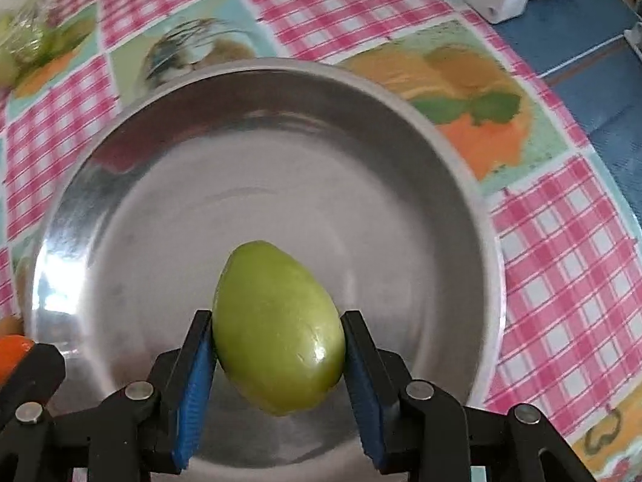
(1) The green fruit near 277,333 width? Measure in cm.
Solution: Approximately 3.7 cm
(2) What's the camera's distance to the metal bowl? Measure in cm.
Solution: Approximately 18.9 cm
